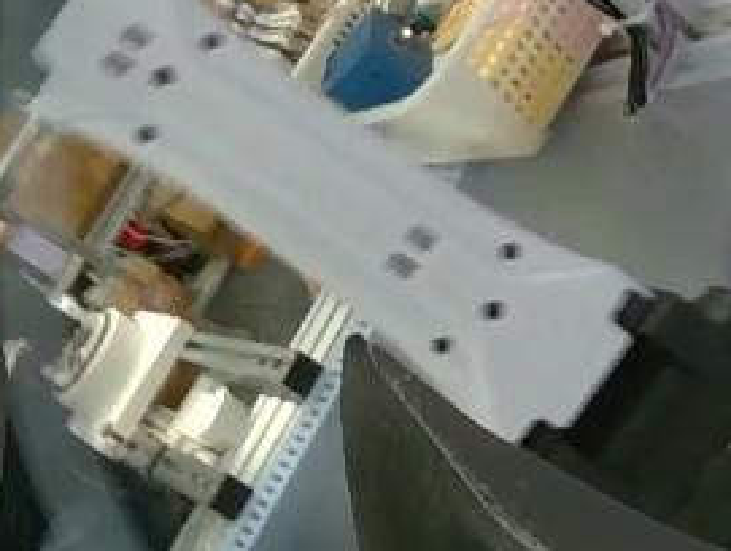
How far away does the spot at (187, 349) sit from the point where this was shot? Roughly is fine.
82 centimetres
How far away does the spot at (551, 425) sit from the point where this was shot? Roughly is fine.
32 centimetres
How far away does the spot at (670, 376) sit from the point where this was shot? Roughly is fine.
33 centimetres
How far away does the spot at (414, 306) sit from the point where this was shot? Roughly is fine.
32 centimetres
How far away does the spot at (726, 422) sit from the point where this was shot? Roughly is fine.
33 centimetres
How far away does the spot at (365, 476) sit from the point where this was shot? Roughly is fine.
13 centimetres
